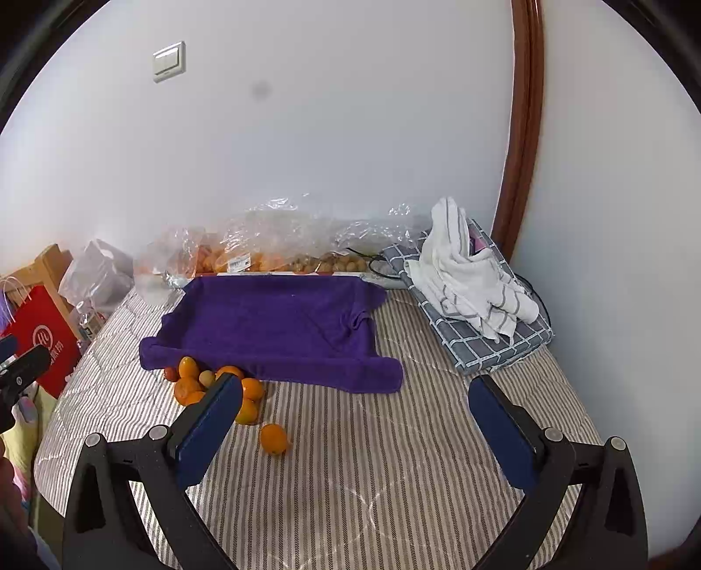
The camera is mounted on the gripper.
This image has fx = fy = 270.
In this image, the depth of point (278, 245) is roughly 0.55 m.
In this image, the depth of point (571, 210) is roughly 0.39 m.
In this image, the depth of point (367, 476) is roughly 0.24 m.
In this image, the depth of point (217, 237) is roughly 0.58 m.
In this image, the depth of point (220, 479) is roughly 0.22 m.
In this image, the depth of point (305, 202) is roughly 0.52 m.
